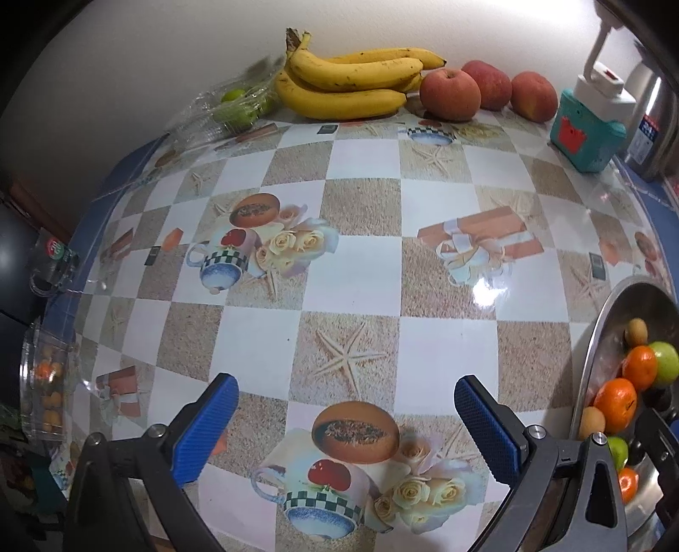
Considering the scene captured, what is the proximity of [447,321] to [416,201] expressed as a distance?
0.335 ft

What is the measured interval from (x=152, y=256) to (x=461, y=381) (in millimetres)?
311

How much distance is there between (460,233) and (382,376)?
121 mm

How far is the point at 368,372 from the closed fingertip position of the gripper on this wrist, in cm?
3.3

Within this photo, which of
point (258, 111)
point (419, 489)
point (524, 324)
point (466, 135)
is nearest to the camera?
point (419, 489)

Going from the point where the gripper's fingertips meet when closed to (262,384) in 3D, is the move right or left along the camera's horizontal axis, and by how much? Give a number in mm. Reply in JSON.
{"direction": "left", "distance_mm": 56}

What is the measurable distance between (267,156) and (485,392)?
294mm

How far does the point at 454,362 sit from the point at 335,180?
18.0 centimetres

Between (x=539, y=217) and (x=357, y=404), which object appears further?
(x=539, y=217)

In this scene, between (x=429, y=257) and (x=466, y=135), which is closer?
(x=429, y=257)

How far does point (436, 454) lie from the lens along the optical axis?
0.131 meters

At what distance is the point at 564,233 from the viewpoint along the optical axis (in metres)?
0.164

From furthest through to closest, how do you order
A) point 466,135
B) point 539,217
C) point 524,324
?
point 466,135 > point 539,217 > point 524,324

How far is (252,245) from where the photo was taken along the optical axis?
21.0 centimetres

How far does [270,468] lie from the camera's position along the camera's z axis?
0.463 feet

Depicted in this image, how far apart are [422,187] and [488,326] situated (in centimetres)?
12.6

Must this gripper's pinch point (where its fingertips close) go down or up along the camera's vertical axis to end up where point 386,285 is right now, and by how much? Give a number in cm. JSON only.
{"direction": "up", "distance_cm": 4.3}

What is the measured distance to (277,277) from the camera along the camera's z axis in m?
0.194

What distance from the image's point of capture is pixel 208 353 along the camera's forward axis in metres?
0.180

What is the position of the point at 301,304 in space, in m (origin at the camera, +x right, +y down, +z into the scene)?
(-0.030, 0.004, 0.182)

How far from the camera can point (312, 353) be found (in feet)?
0.550

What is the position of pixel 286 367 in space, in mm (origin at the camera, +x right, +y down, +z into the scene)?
(-38, 46, 167)

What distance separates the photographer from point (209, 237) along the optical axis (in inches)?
8.83

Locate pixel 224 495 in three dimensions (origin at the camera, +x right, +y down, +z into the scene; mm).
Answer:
(-87, 143, 135)

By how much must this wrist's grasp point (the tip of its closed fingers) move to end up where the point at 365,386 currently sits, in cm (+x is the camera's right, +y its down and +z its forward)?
(1.3, 1.9, 2.4)

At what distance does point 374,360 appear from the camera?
16.0 cm

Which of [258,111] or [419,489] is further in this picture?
[258,111]
